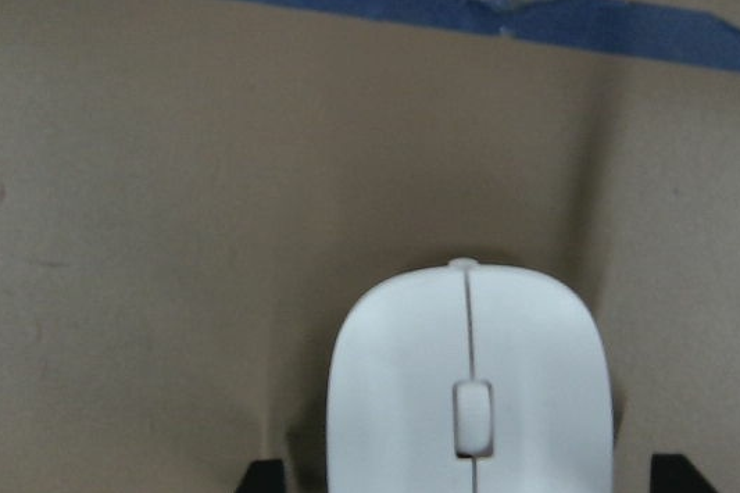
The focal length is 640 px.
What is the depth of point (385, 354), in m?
0.124
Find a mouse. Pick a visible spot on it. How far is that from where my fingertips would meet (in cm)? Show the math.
Where the fingertips would meet: at (465, 480), depth ≈ 16.0 cm
Mouse: at (471, 440), depth ≈ 12.5 cm
Ahead = object depth - fingertip depth = 12.5 - 16.0 = -3.5 cm
Right of the fingertips ≈ -0.1 cm
Down from the fingertips ≈ -2.1 cm
Straight-line distance = √(ahead² + right² + down²) = √((-3.5)² + (-0.1)² + (-2.1)²) = 4.1 cm
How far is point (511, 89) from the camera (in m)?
0.124
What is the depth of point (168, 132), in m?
0.124
